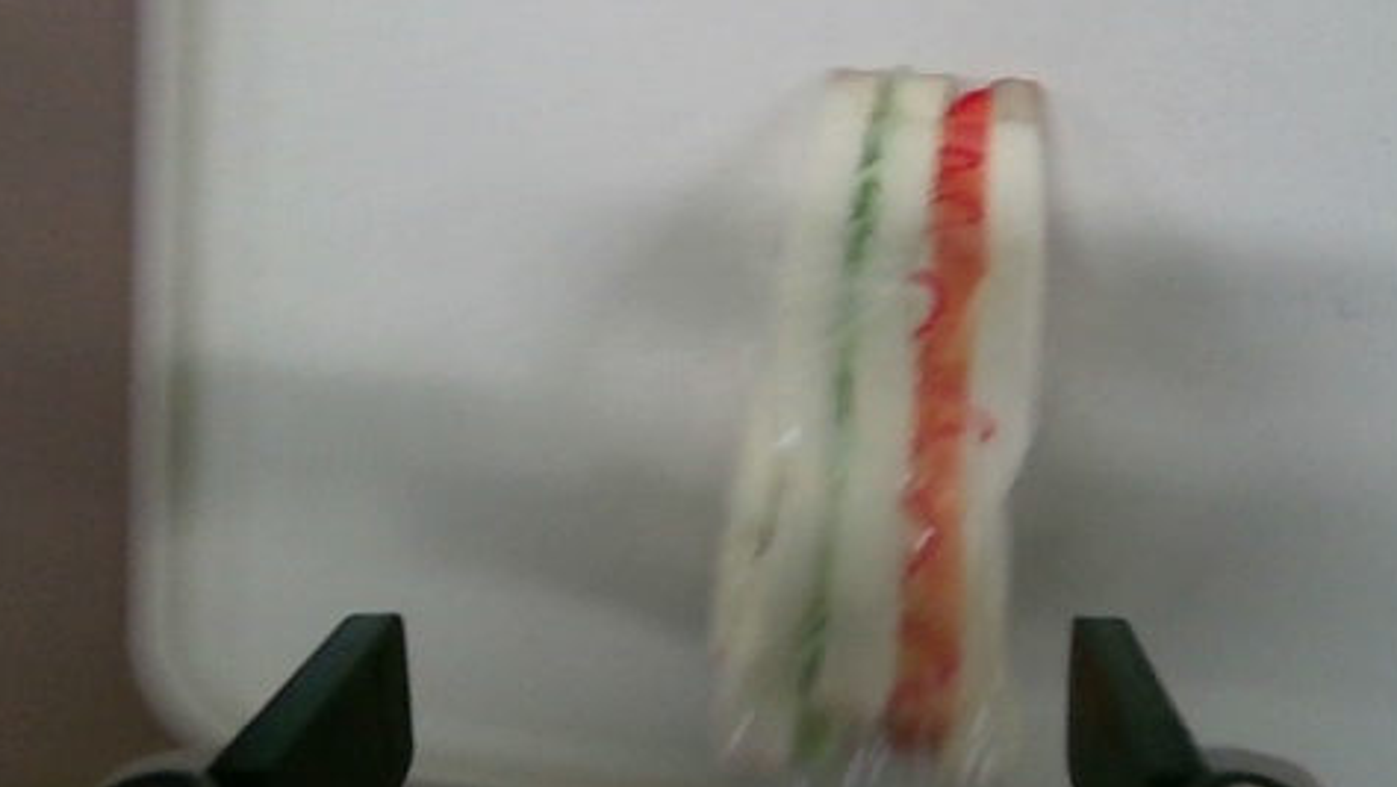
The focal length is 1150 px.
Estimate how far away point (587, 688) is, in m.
0.295
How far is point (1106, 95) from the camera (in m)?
0.262
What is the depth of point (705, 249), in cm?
27.0
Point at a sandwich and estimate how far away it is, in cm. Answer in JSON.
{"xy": [891, 446], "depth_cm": 22.6}
